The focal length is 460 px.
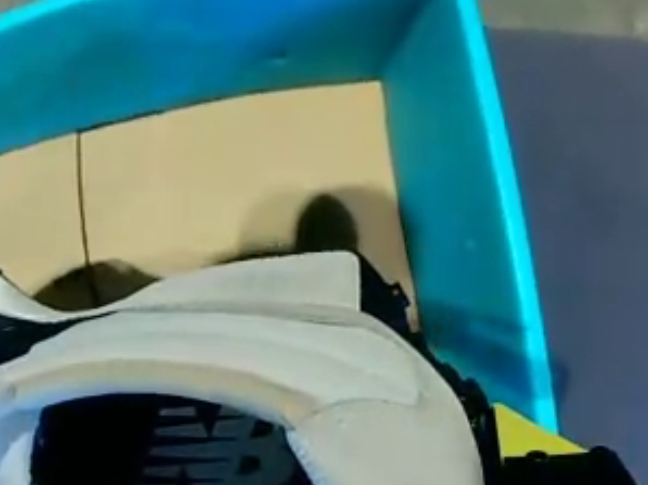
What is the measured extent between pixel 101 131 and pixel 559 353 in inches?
14.31

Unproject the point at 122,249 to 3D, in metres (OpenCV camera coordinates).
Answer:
(-0.133, 0.004, 0.278)

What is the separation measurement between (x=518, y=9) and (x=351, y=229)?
4.139ft

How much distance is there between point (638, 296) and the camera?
0.309m

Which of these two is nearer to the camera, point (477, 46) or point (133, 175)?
point (477, 46)

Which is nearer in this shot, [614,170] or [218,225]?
[218,225]

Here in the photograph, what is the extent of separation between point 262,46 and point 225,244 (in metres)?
0.120

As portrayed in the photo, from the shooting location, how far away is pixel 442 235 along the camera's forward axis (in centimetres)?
22.5

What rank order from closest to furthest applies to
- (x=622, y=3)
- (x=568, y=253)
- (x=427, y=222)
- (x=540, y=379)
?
(x=540, y=379) → (x=427, y=222) → (x=568, y=253) → (x=622, y=3)

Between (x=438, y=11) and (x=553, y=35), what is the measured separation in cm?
20.5

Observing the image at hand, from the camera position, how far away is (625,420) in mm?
300

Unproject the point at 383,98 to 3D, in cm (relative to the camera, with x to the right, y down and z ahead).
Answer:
(3.7, -9.6, 29.5)

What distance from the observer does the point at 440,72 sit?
193 millimetres

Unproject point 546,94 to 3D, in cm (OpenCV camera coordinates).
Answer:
(16.8, -11.8, 31.3)

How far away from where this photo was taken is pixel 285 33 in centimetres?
21.5

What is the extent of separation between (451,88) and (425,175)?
6.0cm

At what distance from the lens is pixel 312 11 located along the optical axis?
0.644 ft

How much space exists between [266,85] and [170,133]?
0.069 m

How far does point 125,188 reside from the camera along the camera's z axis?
0.917ft

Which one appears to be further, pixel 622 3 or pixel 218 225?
pixel 622 3

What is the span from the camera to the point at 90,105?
24.6 cm

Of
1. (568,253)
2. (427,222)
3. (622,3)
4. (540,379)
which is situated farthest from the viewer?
(622,3)

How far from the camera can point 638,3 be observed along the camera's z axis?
1225 millimetres
